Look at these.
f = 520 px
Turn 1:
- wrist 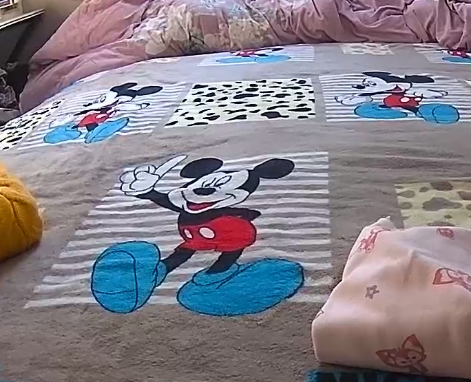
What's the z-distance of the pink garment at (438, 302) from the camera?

about 32.4 cm

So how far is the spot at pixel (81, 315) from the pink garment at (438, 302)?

about 31.3 cm

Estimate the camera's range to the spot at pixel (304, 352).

about 37.9 cm

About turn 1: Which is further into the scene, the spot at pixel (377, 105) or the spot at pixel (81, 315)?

the spot at pixel (377, 105)

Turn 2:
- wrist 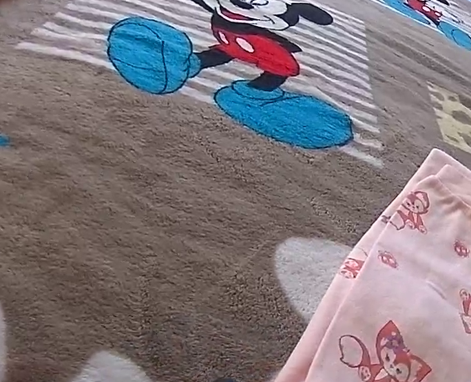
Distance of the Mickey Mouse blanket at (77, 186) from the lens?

about 27.9 cm

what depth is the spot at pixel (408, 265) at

about 30.2 cm

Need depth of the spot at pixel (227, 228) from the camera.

about 29.2 cm

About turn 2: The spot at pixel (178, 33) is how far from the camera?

about 45.3 cm

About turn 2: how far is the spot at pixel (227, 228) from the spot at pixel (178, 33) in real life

about 23.6 cm

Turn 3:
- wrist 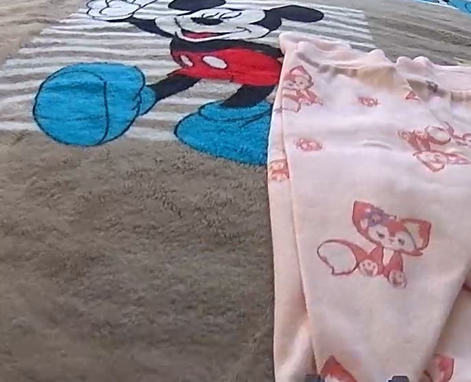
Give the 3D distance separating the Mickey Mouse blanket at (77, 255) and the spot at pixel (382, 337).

about 12.4 cm

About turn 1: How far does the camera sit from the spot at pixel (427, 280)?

about 34.1 cm

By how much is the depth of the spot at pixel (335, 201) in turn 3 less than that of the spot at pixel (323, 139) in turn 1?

54.4 cm

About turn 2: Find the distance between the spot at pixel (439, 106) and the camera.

about 53.9 cm

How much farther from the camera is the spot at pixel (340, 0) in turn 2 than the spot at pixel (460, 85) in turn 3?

33.0 cm

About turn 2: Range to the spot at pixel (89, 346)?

about 21.4 cm

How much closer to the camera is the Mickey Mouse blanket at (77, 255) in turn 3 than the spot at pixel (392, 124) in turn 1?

60.6 cm

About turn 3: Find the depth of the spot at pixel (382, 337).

about 16.6 cm

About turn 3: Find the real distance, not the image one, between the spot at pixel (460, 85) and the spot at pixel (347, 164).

about 17.8 cm

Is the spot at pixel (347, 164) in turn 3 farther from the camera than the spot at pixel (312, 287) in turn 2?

no

